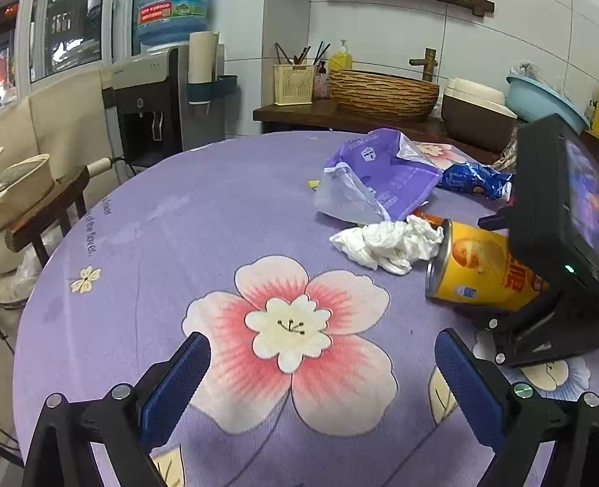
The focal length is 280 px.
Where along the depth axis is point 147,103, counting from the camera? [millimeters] 733 mm.
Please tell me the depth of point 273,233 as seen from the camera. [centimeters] 28.5 cm.
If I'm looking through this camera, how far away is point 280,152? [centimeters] 43.5 cm.
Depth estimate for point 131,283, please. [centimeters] 22.6 cm.
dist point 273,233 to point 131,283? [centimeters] 15.0 cm.
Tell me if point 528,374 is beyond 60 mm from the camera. Yep.
